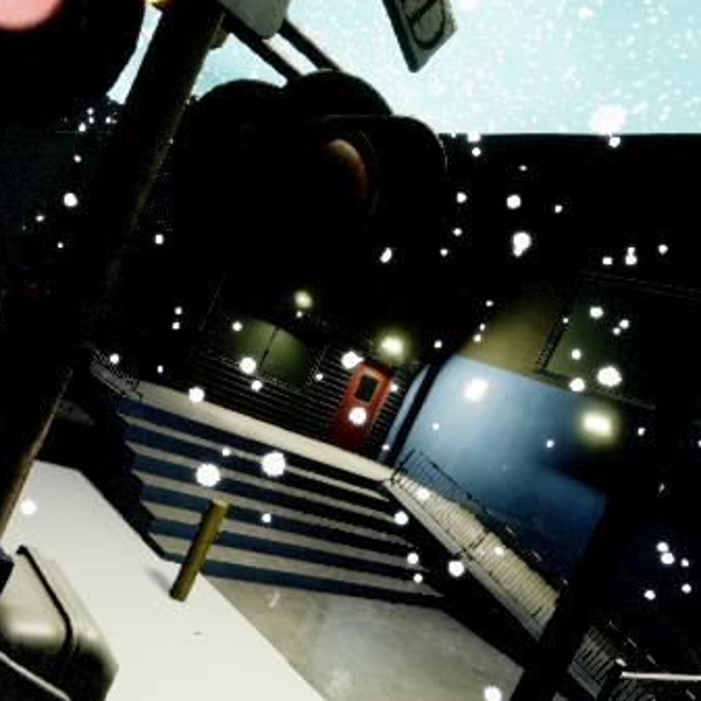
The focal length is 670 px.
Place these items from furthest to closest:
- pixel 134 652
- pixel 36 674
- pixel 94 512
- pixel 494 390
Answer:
1. pixel 494 390
2. pixel 94 512
3. pixel 134 652
4. pixel 36 674

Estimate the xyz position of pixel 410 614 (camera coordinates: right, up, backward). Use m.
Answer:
(0.96, -4.45, -11.15)

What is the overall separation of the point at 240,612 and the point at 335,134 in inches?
273

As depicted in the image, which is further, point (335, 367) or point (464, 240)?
point (464, 240)

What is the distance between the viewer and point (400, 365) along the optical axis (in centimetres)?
1792

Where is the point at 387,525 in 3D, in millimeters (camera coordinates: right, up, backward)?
(680, -3486, -13189)

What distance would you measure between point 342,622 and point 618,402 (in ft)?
29.5

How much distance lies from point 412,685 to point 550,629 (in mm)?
4295

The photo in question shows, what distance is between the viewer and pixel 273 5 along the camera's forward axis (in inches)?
85.2

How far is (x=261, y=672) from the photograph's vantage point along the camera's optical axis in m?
6.23

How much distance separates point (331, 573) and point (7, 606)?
884 centimetres

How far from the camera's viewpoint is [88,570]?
6.51 m

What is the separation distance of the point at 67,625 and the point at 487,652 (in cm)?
1042

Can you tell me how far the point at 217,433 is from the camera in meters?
11.0

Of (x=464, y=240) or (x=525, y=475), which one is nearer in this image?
(x=525, y=475)

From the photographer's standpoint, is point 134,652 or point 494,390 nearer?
point 134,652

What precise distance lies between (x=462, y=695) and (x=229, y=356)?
26.8 feet

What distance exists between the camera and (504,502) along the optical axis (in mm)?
16256

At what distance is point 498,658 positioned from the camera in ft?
36.4

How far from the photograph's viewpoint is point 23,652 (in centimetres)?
198

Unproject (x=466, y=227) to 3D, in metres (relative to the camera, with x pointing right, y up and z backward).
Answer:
(3.00, 3.23, -19.10)

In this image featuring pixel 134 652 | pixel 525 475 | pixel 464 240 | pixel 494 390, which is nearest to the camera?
pixel 134 652

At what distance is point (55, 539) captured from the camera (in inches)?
270
